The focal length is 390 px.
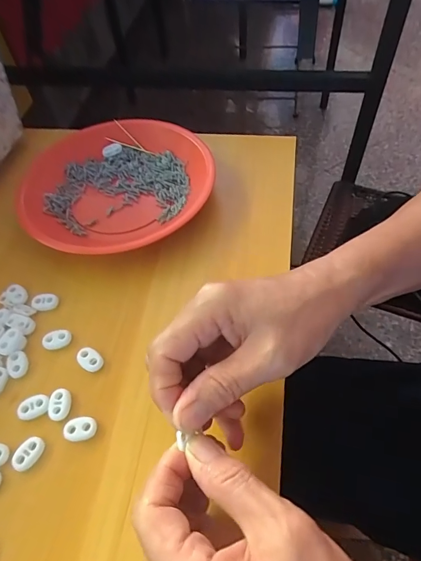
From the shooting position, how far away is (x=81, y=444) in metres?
0.265

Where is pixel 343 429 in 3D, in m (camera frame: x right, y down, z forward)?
(0.132, 0.147, 0.380)

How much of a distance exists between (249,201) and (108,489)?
302 mm

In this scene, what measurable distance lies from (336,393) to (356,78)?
0.522 metres

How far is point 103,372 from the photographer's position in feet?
0.967

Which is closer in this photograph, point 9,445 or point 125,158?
point 9,445

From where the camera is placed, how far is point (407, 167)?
117.3 cm

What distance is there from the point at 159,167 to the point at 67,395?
255mm

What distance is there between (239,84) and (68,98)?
63.1 cm

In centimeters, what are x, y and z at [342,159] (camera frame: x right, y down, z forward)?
(42.0, -38.6, 122.7)

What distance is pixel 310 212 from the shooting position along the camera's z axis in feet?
3.605

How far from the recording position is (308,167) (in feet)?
4.017

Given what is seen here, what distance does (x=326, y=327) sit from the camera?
220 millimetres

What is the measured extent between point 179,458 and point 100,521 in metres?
0.090

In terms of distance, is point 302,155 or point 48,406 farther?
point 302,155

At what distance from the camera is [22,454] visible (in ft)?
0.850

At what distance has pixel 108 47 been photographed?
1392 millimetres

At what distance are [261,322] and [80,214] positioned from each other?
0.859 ft

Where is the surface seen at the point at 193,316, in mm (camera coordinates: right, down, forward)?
(-9, 20, 209)

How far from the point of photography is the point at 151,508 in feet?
0.582

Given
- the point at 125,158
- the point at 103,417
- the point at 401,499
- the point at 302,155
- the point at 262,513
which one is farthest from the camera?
the point at 302,155

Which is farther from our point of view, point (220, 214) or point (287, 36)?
point (287, 36)

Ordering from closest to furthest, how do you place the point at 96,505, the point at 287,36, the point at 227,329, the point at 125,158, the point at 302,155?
the point at 227,329 < the point at 96,505 < the point at 125,158 < the point at 302,155 < the point at 287,36
